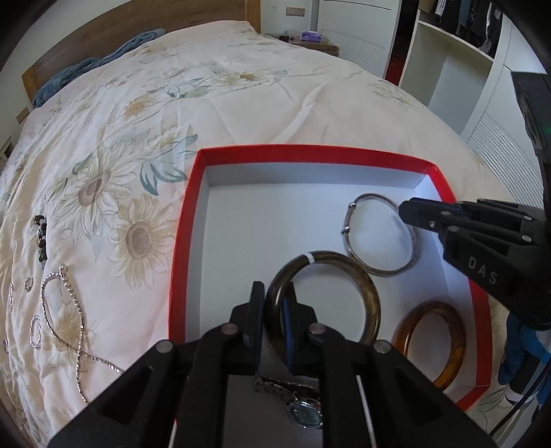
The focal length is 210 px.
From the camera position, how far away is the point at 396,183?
0.567 feet

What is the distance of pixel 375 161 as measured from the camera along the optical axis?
153 millimetres

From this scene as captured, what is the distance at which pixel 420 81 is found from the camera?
946mm

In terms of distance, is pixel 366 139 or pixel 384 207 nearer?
pixel 384 207

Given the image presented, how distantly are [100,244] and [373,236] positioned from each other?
224mm

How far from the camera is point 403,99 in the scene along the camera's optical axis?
27.3 centimetres

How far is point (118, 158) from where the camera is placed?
18.9 centimetres

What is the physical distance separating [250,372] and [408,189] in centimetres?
20.0

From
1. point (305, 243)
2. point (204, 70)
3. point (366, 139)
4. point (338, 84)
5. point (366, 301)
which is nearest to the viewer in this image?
point (366, 301)

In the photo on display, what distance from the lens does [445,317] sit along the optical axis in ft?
0.38

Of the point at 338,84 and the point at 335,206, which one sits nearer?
the point at 335,206

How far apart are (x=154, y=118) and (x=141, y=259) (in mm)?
212

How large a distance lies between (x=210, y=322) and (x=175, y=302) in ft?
0.11

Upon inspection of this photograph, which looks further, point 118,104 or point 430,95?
point 430,95

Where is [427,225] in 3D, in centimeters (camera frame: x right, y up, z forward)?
(10.6, 0.0, 12.0)

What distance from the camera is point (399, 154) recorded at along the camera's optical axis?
0.15 metres

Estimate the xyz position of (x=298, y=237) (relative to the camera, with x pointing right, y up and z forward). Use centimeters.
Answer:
(1.6, -0.9, 14.6)

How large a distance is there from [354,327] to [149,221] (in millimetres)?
166

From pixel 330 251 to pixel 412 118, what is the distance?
26.0cm

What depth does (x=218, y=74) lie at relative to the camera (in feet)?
1.07

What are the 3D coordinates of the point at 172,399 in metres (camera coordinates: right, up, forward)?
(-0.036, -0.060, 0.048)

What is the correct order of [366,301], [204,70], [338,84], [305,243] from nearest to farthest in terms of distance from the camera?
[366,301]
[305,243]
[338,84]
[204,70]

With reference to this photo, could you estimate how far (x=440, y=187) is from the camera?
0.482 feet
